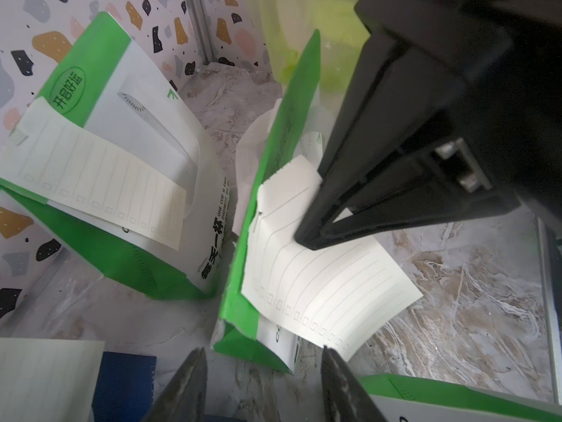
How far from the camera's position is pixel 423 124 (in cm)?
7.0

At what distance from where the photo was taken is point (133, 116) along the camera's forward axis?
0.791 ft

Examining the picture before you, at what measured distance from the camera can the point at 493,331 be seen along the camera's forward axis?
33.7 cm

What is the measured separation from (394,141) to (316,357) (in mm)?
315

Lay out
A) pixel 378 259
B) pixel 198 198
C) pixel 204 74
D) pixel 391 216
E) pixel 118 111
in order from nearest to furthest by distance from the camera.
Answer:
pixel 391 216 → pixel 378 259 → pixel 118 111 → pixel 198 198 → pixel 204 74

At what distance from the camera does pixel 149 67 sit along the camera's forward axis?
26.9 cm

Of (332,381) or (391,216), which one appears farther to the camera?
(391,216)

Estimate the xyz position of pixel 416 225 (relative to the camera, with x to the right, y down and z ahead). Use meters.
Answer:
(0.055, 0.006, 0.104)

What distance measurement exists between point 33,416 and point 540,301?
56.2 cm

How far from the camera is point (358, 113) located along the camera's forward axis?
0.286ft

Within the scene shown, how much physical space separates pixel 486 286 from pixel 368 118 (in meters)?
0.409

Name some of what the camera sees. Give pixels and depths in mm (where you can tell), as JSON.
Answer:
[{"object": "receipt", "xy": [329, 282], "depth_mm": 132}, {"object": "green bag", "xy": [234, 320]}]

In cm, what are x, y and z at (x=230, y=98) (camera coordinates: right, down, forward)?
(-12.0, -24.4, 57.5)

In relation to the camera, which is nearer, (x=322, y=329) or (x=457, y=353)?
(x=322, y=329)

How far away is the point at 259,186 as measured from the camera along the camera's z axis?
112 mm

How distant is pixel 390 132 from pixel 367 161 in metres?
0.010

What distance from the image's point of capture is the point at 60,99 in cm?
18.7

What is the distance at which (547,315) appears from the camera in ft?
1.137
